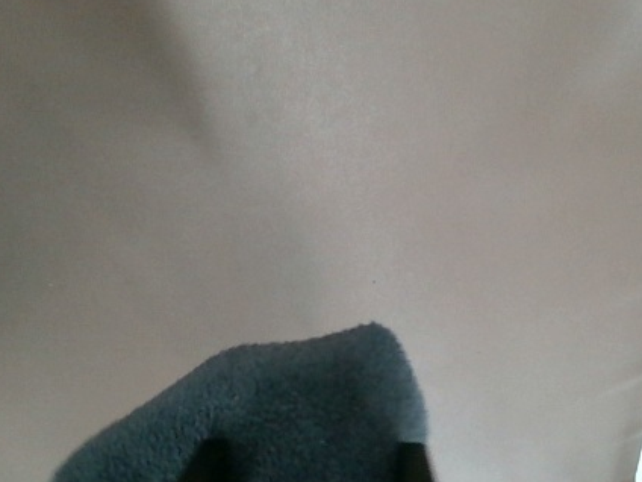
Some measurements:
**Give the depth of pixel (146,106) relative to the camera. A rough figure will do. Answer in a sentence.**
Its depth is about 34 centimeters.

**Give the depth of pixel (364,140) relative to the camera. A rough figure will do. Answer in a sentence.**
Its depth is about 39 centimeters.

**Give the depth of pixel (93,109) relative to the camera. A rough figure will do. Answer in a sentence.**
Its depth is about 33 centimeters.

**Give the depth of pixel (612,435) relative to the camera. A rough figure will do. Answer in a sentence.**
Its depth is about 84 centimeters.

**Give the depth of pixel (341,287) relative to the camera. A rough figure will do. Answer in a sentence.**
Its depth is about 47 centimeters.

